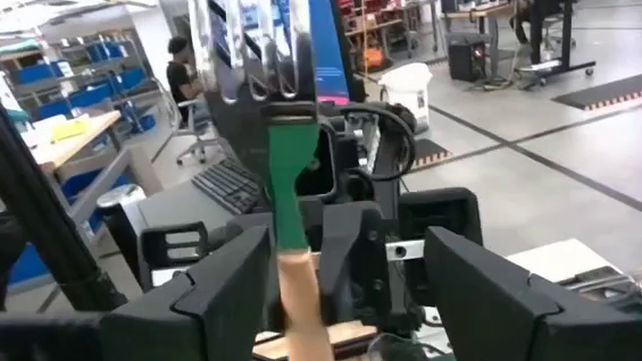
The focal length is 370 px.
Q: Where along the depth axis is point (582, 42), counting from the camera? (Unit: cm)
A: That's 519 cm.
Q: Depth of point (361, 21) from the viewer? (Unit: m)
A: The depth is 5.36 m.
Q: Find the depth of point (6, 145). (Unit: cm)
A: About 34 cm.
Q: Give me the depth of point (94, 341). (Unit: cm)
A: Estimated at 3 cm.
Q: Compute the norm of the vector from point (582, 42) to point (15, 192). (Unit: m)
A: I get 6.55 m.
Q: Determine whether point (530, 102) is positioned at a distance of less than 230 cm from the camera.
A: No
